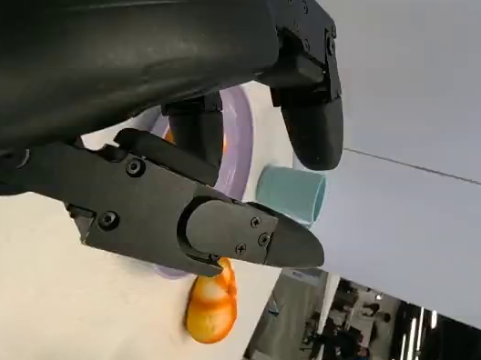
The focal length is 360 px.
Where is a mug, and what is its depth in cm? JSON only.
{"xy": [292, 195], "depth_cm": 55.3}
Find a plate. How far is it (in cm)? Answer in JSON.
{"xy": [240, 142], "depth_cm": 43.3}
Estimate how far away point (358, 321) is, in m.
4.33
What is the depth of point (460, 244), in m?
0.67
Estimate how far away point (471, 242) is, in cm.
65.5
